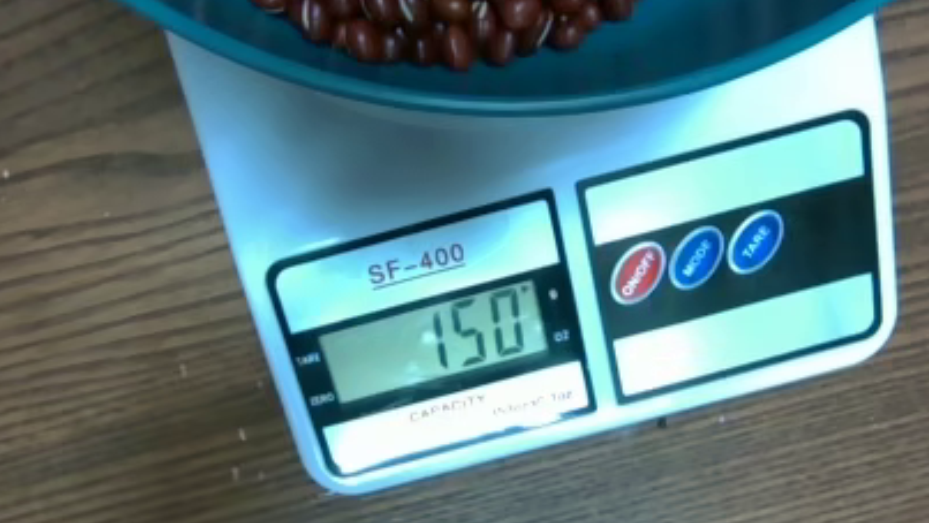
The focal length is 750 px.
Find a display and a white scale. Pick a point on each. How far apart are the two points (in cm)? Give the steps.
Display: pixel (464, 335), depth: about 18.0 cm
White scale: pixel (535, 279), depth: about 17.6 cm
Gap across the image: about 2.1 cm
Depth gap = 18.0 - 17.6 = 0.4 cm
Distance = sqrt(gap across the image^2 + depth gap^2) = sqrt(2.1^2 + 0.4^2) = 2.1 cm
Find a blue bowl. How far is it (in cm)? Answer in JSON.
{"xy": [766, 1], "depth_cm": 10.9}
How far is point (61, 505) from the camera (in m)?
0.202
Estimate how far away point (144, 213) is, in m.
0.189
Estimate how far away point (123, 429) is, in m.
0.199
